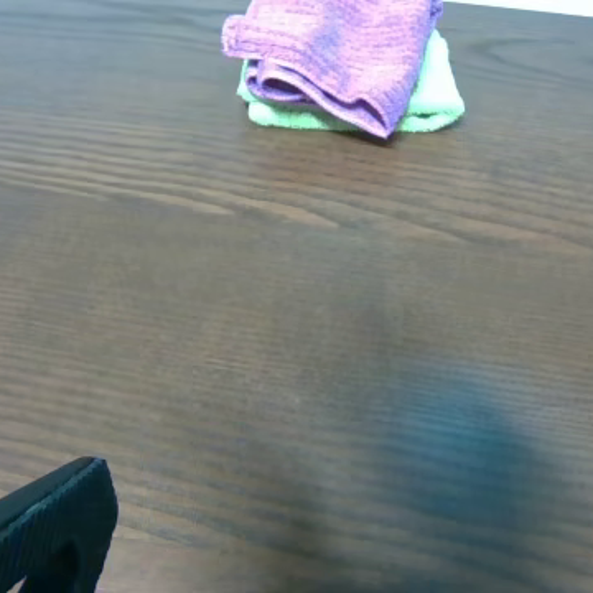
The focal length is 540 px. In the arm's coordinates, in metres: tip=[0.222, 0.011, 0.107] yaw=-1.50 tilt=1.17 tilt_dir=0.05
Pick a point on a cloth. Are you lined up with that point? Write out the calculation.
Cloth: pixel (330, 50)
Going straight down, the gripper lands: below the image
Error right in the image ≈ -0.013 m
Error up in the image ≈ 0.314 m
Image right, in the arm's axes = (cos(yaw), sin(yaw)) = (cos(-1.50), sin(-1.50)) = (0.071, -0.997)
Image up, in the arm's axes = (-sin(yaw), cos(yaw)) = (0.997, 0.071)
Move = error right · image right + error up · image up = -0.013 · (0.071, -0.997) + 0.314 · (0.997, 0.071) = (0.312, 0.035) m
Goal = tip + move = (0.222, 0.011) + (0.312, 0.035) = (0.534, 0.046) m
Distance to move = √(0.312² + 0.035²) = 0.314 m
Lined up (within 0.02 m)? 0.314 ≥ 0.02, so no
